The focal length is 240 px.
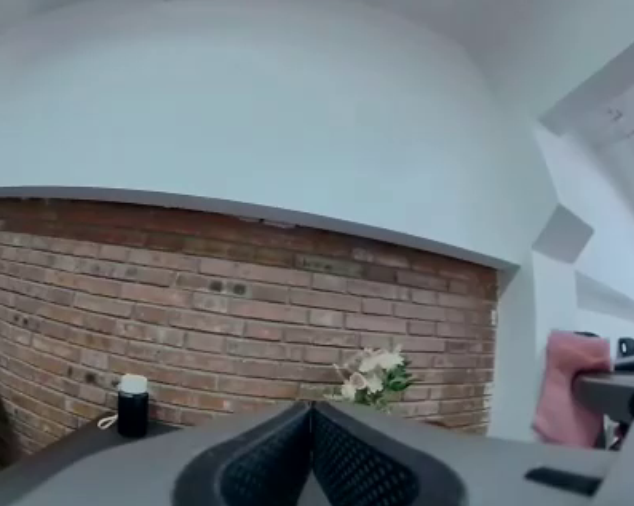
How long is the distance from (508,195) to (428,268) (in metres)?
0.539

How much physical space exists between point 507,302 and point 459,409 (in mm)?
495

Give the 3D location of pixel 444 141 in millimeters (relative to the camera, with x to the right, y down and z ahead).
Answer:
(522, -468, 896)

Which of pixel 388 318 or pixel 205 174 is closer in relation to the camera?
pixel 205 174

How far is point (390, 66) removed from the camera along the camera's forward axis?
0.976 metres

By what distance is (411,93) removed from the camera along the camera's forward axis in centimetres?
94.1

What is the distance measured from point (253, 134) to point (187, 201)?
0.945 feet

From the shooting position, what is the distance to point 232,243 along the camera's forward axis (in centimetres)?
74.4

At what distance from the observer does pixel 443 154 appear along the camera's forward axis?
2.857 feet

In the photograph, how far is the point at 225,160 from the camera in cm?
66.5

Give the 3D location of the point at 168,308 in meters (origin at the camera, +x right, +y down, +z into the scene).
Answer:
(-0.454, 0.163, 0.646)

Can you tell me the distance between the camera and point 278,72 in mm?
813

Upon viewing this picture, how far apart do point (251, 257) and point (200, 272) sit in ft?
0.548

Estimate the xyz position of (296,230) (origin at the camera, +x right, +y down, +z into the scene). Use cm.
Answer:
(-6.9, -7.6, 80.0)

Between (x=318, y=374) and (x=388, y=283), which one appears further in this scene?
(x=388, y=283)

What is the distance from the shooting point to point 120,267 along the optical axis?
2.111 feet

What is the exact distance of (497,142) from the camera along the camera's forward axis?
1005 mm

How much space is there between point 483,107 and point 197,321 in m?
1.660

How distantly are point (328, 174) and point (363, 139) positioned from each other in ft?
0.687

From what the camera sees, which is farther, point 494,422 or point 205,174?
point 494,422

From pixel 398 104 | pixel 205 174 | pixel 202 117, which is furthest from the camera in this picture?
pixel 398 104

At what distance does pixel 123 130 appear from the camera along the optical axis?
625 millimetres

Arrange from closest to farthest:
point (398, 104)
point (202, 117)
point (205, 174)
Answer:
1. point (205, 174)
2. point (202, 117)
3. point (398, 104)
